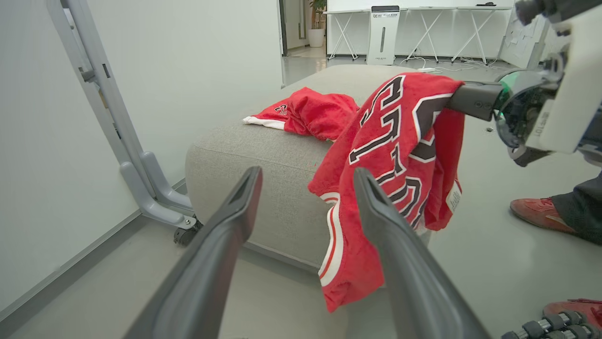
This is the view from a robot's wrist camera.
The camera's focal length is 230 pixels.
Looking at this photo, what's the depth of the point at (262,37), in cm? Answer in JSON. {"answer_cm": 114.1}
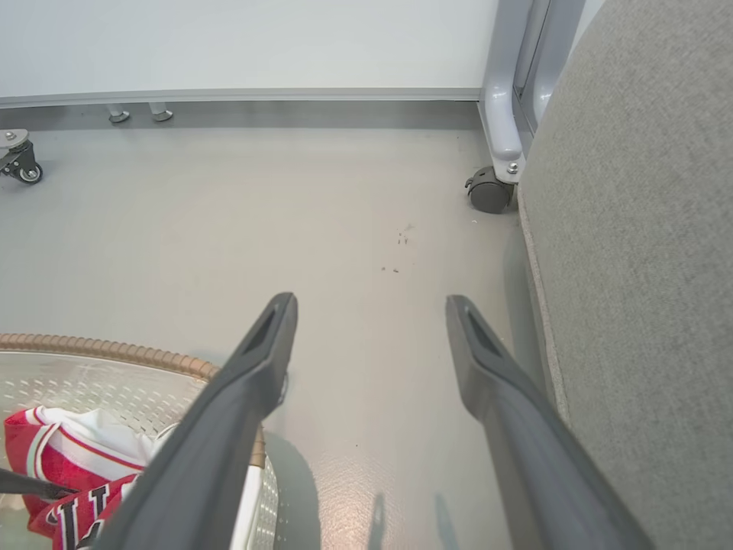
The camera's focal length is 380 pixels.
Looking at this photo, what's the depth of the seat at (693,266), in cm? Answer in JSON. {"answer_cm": 14.6}
